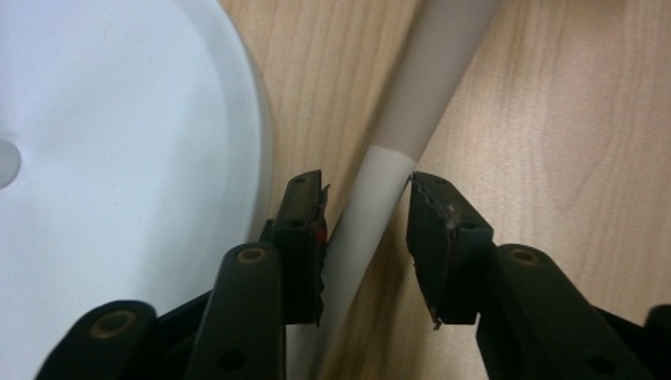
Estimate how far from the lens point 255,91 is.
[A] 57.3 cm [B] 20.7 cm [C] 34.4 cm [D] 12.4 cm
D
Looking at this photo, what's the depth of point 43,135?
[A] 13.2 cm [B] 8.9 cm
A
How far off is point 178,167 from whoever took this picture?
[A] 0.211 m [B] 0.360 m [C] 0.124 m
C
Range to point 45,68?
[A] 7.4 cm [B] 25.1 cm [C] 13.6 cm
C
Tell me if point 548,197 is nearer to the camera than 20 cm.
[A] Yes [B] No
A
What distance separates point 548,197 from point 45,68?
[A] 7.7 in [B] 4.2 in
A
